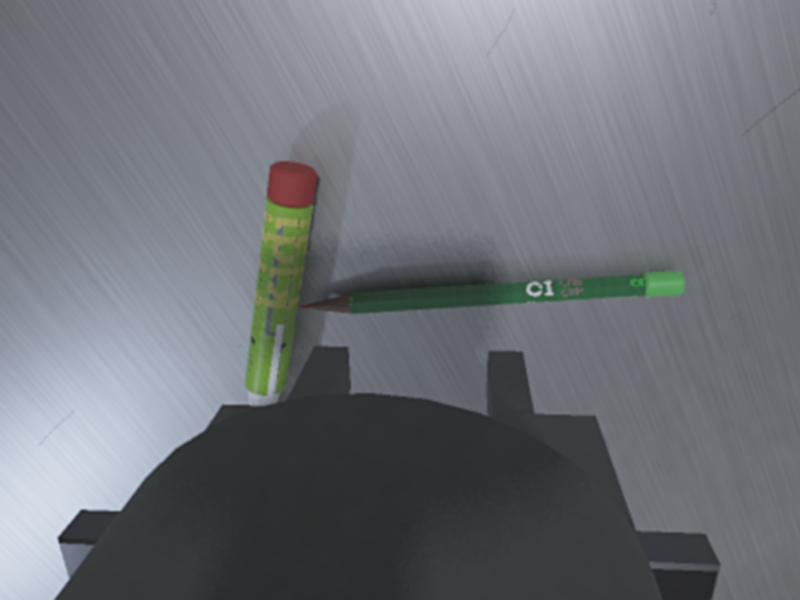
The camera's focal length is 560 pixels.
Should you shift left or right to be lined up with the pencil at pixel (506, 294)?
right
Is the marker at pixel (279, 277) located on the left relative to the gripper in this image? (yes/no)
Yes.
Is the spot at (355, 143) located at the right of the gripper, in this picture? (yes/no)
No.
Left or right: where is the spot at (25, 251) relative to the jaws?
left
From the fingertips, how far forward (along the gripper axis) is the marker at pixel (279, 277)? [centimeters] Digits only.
4.7
